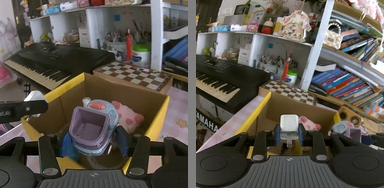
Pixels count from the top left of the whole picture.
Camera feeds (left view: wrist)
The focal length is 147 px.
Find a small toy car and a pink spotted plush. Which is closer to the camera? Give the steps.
Small toy car: pixel (94, 126), depth ≈ 12.9 cm
Pink spotted plush: pixel (127, 116), depth ≈ 31.1 cm
Depths: 12.9 < 31.1
Answer: small toy car
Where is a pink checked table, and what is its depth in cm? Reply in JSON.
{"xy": [183, 113], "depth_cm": 38.5}
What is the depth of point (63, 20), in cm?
104.3
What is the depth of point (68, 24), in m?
1.099
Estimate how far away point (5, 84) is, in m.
2.282
